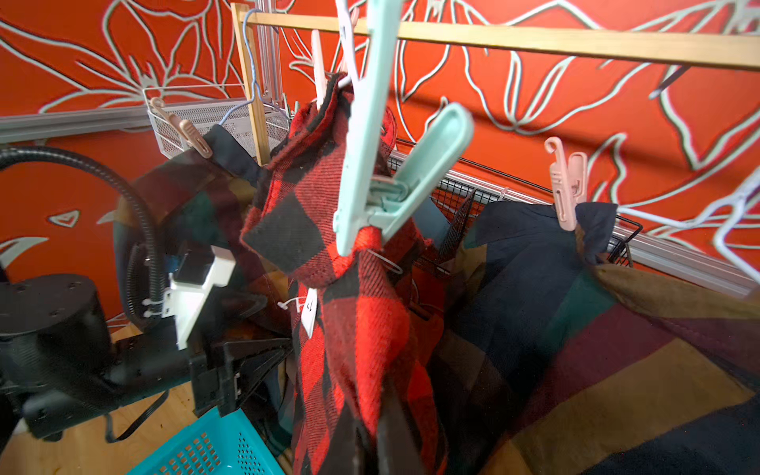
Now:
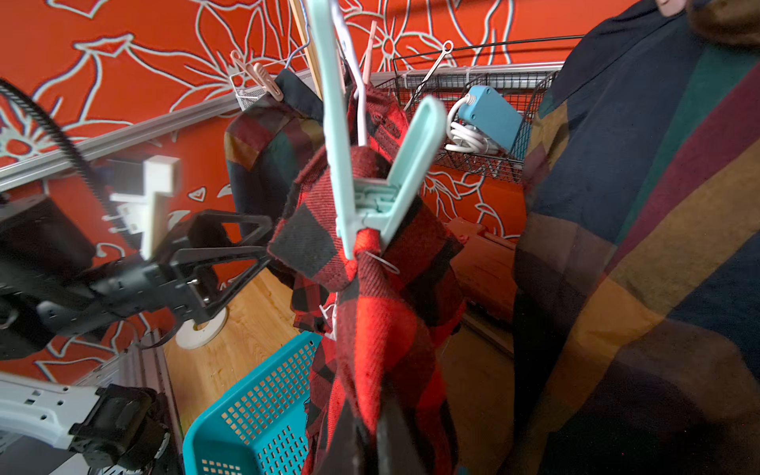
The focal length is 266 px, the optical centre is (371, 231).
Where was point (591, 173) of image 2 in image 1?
[500, 318]
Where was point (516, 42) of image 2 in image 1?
hidden
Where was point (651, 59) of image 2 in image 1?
[550, 253]
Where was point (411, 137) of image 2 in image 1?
moved
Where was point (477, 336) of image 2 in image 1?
hidden
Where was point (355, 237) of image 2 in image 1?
moved
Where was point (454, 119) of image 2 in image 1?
hidden
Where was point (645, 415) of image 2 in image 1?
out of view
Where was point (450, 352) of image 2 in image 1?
hidden
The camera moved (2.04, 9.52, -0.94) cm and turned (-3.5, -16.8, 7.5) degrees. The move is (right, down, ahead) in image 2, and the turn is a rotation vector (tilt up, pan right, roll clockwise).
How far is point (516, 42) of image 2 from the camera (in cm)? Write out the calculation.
Same point in image 1: hidden, so can't triangulate
Depth ~ 44.2 cm
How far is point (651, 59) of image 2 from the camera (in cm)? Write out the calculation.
Same point in image 1: (550, 253)
Lens distortion: small, but non-square pixels can throw off triangulation
Depth ~ 19.2 cm
